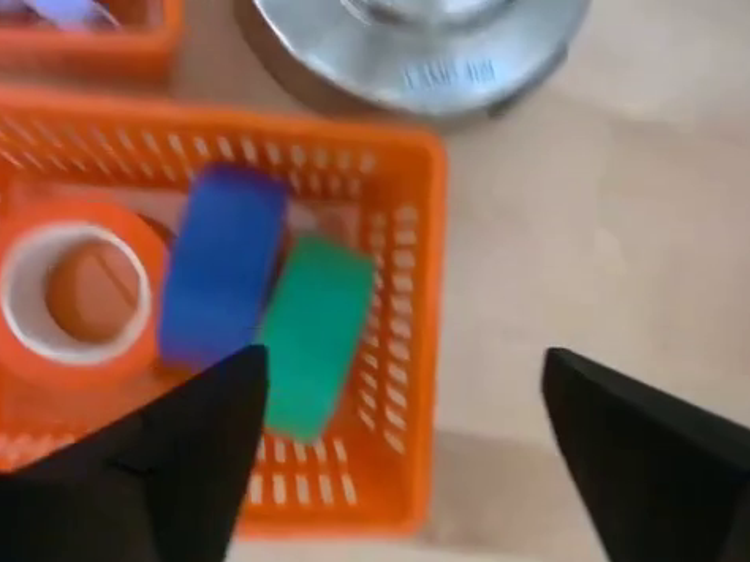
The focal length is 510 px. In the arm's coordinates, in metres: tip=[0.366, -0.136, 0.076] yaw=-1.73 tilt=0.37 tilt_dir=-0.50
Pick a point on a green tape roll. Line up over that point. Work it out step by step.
Green tape roll: at (318, 331)
Going straight down, the gripper lands at: (365, 334)
Error right in the image: about -0.019 m
Error up in the image: about 0.006 m
Image right, in the arm's axes = (cos(yaw), sin(yaw)) = (cos(-1.73), sin(-1.73)) = (-0.159, -0.987)
Image up, in the arm's axes = (-sin(yaw), cos(yaw)) = (0.987, -0.159)
Move = error right * image right + error up * image up = -0.019 * (-0.159, -0.987) + 0.006 * (0.987, -0.159) = (0.009, 0.018) m
New position = tip + move = (0.366, -0.136) + (0.009, 0.018) = (0.375, -0.118) m
Distance to move = sqrt(0.009^2 + 0.018^2) = 0.02012 m
Already lined up (within 0.02 m)? 0.02012 >= 0.02, so no
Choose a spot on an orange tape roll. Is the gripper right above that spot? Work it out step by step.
Orange tape roll: at (73, 293)
Going straight down, the gripper lands at: (365, 334)
Error right in the image: about -0.103 m
Error up in the image: about 0.015 m
Image right, in the arm's axes = (cos(yaw), sin(yaw)) = (cos(-1.73), sin(-1.73)) = (-0.159, -0.987)
Image up, in the arm's axes = (-sin(yaw), cos(yaw)) = (0.987, -0.159)
Move = error right * image right + error up * image up = -0.103 * (-0.159, -0.987) + 0.015 * (0.987, -0.159) = (0.031, 0.099) m
New position = tip + move = (0.366, -0.136) + (0.031, 0.099) = (0.397, -0.037) m
Distance to move = sqrt(0.031^2 + 0.099^2) = 0.104 m
Lined up (within 0.02 m)? 0.104 >= 0.02, so no
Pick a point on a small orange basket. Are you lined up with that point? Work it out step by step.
Small orange basket: at (404, 271)
Going straight down, the gripper lands at: (365, 334)
Error right in the image: about 0.009 m
Error up in the image: about 0.023 m
Image right, in the arm's axes = (cos(yaw), sin(yaw)) = (cos(-1.73), sin(-1.73)) = (-0.159, -0.987)
Image up, in the arm's axes = (-sin(yaw), cos(yaw)) = (0.987, -0.159)
Move = error right * image right + error up * image up = 0.009 * (-0.159, -0.987) + 0.023 * (0.987, -0.159) = (0.021, -0.013) m
New position = tip + move = (0.366, -0.136) + (0.021, -0.013) = (0.387, -0.149) m
Distance to move = sqrt(0.021^2 + (-0.013)^2) = 0.025 m
Lined up (within 0.02 m)? 0.025 >= 0.02, so no
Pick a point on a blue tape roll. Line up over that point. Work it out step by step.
Blue tape roll: at (222, 260)
Going straight down, the gripper lands at: (365, 334)
Error right in the image: about -0.043 m
Error up in the image: about 0.024 m
Image right, in the arm's axes = (cos(yaw), sin(yaw)) = (cos(-1.73), sin(-1.73)) = (-0.159, -0.987)
Image up, in the arm's axes = (-sin(yaw), cos(yaw)) = (0.987, -0.159)
Move = error right * image right + error up * image up = -0.043 * (-0.159, -0.987) + 0.024 * (0.987, -0.159) = (0.031, 0.039) m
New position = tip + move = (0.366, -0.136) + (0.031, 0.039) = (0.397, -0.097) m
Distance to move = sqrt(0.031^2 + 0.039^2) = 0.050 m
Already lined up (within 0.02 m)? 0.050 >= 0.02, so no
